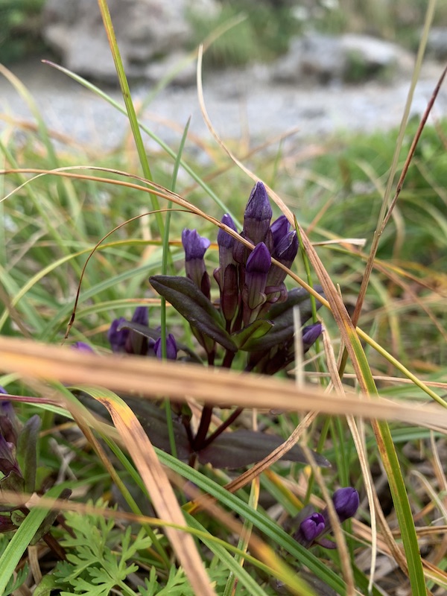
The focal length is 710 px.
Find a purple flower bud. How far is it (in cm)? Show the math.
Pixel: (278, 273)
Endpoints: (272, 302), (287, 222)
Size in pixels = √((287 − 272)² + (302 − 222)²) = 81 px
Physical size ≈ 2.4 cm
Distance from the camera = focal length × physical size ÷ size in pixels = 710 × 2.4 ÷ 81 = 21.0 cm
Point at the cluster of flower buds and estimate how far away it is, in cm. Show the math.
Pixel: (243, 290)
Endpoints: (255, 185), (255, 371)
Size in pixels = 371 − 185 = 186 px
Physical size ≈ 5.4 cm
Distance from the camera = focal length × physical size ÷ size in pixels = 710 × 5.4 ÷ 186 = 20.6 cm
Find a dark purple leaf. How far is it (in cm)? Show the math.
Pixel: (249, 451)
Endpoints: (200, 451), (328, 461)
Size in pixels = √((328 − 200)² + (461 − 451)²) = 128 px
Physical size ≈ 3.9 cm
Distance from the camera = focal length × physical size ÷ size in pixels = 710 × 3.9 ÷ 128 = 21.6 cm
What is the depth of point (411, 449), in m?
0.29
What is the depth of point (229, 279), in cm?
20.7
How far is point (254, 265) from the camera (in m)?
0.19
